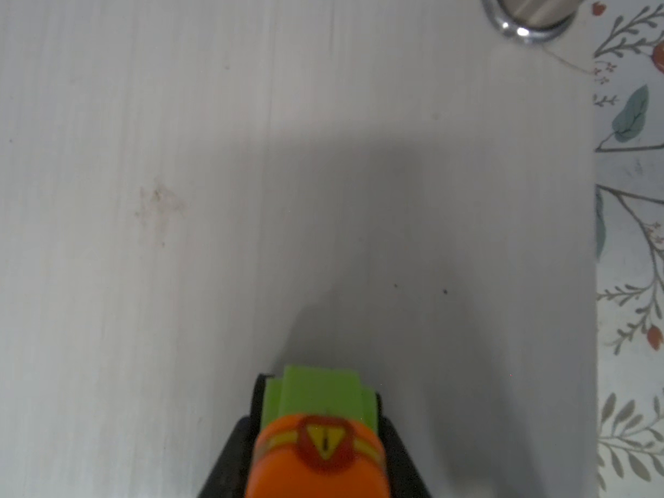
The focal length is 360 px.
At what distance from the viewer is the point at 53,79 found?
10.1cm

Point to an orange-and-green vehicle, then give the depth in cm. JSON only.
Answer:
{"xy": [316, 476], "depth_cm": 6.5}

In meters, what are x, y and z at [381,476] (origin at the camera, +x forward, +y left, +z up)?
(0.068, -0.009, -0.038)

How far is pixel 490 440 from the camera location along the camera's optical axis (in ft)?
0.349

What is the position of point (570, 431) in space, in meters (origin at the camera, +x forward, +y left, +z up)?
(0.109, -0.067, -0.048)

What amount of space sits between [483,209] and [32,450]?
0.458ft

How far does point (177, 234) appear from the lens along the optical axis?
0.102 metres

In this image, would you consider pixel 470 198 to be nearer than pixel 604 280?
Yes

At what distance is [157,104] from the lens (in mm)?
103

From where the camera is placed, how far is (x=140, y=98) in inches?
4.04

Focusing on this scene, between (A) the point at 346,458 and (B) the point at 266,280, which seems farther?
(B) the point at 266,280

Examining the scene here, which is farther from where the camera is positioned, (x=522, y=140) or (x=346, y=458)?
(x=522, y=140)

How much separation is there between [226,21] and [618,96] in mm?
194

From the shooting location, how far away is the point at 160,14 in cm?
10.4

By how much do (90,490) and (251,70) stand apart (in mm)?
118

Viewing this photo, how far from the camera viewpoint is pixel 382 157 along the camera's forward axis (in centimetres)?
10.8

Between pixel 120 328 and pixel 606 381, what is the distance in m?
0.207

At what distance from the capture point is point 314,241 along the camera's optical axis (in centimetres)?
10.5
